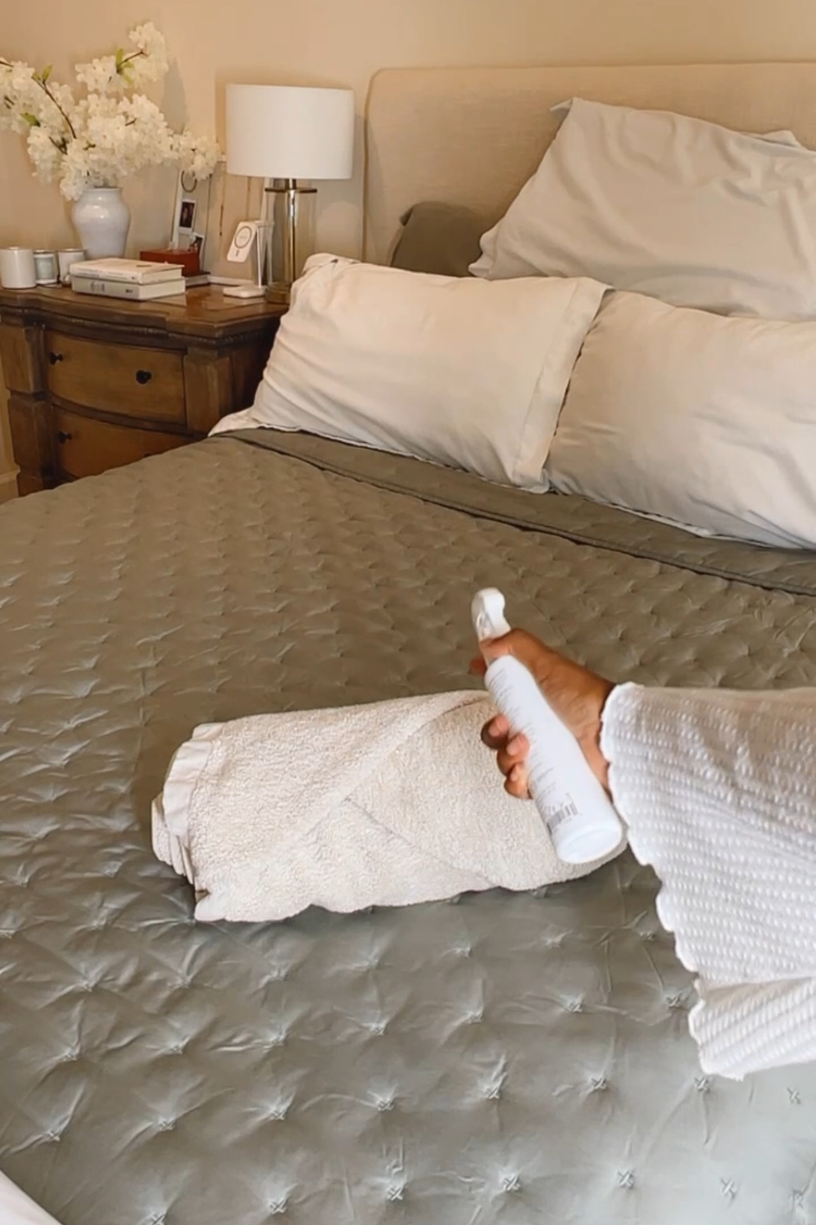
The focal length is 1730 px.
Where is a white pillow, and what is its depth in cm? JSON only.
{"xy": [426, 365], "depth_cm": 308.9}
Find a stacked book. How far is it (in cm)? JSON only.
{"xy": [127, 278], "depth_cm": 377.5}
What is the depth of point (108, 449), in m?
3.87
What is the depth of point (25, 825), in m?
2.09
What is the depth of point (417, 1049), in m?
1.85
